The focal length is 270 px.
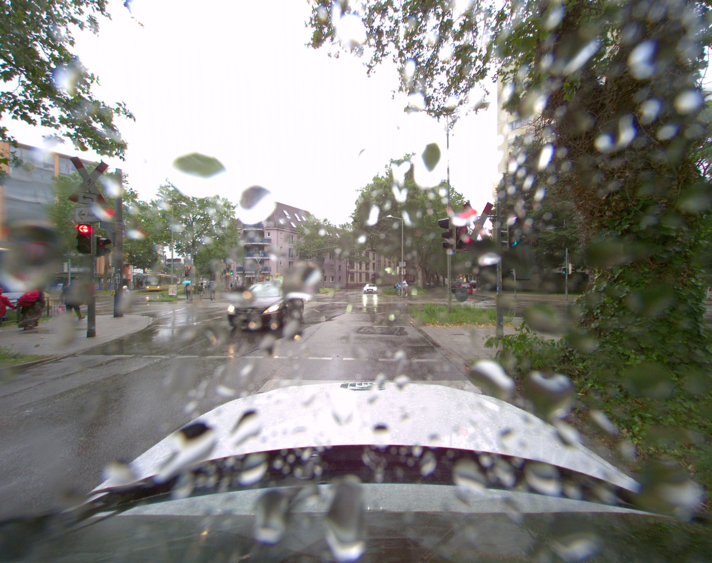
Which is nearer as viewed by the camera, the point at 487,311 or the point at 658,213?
the point at 487,311

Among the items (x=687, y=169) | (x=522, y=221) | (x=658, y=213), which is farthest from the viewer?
(x=658, y=213)

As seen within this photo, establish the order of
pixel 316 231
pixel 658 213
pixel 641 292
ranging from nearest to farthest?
pixel 641 292 < pixel 658 213 < pixel 316 231

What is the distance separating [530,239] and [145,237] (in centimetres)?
4153

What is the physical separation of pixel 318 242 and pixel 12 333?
145 ft

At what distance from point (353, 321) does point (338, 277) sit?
60.4 m

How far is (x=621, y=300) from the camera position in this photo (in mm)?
21954

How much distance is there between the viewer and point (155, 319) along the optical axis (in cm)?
1199

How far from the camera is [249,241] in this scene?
5282 centimetres

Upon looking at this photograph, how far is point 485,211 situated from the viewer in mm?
6994

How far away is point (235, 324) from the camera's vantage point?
8.38 metres

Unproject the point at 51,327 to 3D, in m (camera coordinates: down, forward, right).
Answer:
(1.59, 9.60, -10.61)

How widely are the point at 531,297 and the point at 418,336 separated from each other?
2.94m

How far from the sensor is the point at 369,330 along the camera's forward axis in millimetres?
8067

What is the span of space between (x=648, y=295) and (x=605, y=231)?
6599 millimetres

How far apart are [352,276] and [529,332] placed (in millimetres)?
68969

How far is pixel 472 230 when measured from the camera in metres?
6.97

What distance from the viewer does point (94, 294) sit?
25.9ft

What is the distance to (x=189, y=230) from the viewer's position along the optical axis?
112 ft

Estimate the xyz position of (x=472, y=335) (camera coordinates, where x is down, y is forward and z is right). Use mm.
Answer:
(1351, 6936, 2958)

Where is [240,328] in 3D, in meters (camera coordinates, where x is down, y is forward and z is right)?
(1.43, 8.41, -3.56)

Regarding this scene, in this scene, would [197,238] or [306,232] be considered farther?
[306,232]

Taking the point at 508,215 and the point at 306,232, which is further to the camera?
the point at 306,232
